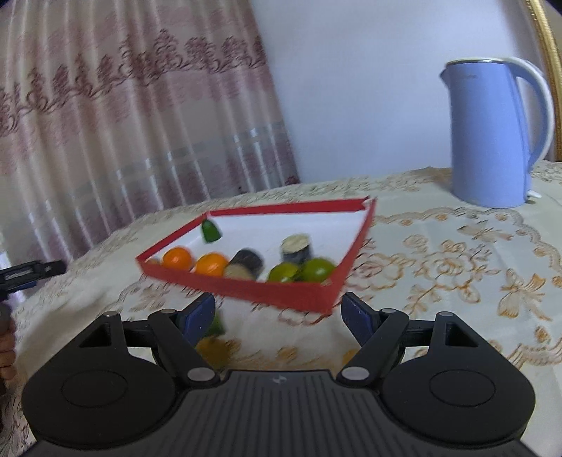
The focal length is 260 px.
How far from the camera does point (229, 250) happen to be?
0.395m

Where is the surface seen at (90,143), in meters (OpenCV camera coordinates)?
(-0.690, -0.333, 0.741)

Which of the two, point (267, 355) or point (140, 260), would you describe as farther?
point (140, 260)

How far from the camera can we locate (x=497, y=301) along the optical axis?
16.4 centimetres

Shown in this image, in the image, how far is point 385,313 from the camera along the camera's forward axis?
0.292ft

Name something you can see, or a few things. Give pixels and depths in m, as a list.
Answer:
- blue electric kettle (491,134): 0.268 m
- red-rimmed white tray (281,292): 0.230 m

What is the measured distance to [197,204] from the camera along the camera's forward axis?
0.731 metres

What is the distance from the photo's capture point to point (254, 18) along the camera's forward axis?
1.050m

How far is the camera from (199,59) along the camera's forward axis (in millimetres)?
947

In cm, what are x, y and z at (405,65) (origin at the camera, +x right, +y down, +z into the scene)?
(47.4, -63.2, 75.5)

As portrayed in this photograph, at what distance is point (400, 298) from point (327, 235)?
15.8cm

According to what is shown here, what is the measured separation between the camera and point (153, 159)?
93.0 cm

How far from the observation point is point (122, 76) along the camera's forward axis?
74.4 centimetres

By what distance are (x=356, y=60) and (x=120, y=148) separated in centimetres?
101.0

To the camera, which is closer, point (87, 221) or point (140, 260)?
point (140, 260)

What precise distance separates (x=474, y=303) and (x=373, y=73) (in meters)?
0.998

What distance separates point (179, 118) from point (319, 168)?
70.3cm

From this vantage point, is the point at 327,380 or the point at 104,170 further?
the point at 104,170
